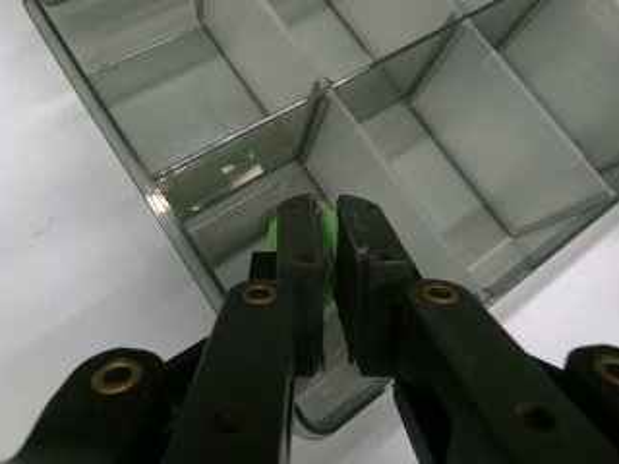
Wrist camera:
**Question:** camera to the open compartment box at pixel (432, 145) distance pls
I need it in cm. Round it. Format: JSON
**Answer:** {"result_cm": 15}

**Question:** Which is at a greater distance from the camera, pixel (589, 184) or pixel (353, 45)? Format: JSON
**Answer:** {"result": "pixel (353, 45)"}

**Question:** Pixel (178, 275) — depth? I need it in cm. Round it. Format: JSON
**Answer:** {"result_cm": 12}

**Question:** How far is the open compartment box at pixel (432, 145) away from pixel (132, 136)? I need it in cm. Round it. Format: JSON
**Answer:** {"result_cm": 10}

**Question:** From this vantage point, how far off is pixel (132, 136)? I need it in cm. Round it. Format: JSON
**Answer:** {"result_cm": 13}

